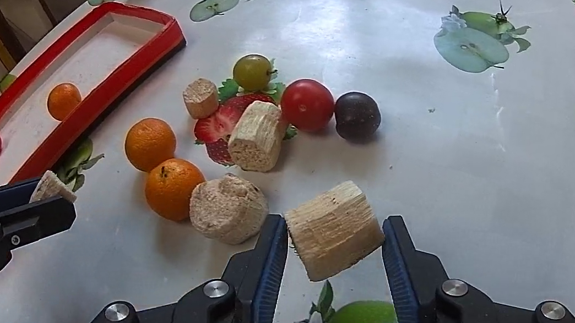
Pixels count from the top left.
### To get to the longer beige chunk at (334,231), which way along the depth axis does the red-rimmed tray at (46,144) move, closer to the camera or farther from it?
closer

### As the camera sees it, how much left or right, up or down, and forward or back does the longer beige chunk at (334,231) need to travel to get to the red tomato at (306,102)? [centimetres] Count right and down and forward as positive.
-1.5, -5.1, 7.9

### If the gripper fingers can only open to 1.5 cm, is the red tomato at (306,102) too wide to fit between them? Reply YES or NO.
YES

### Relative to the red-rimmed tray at (46,144), which way is the longer beige chunk in the photo: right or left?
right

### Is the longer beige chunk thinner than 1 cm across? Reply YES or NO.
NO

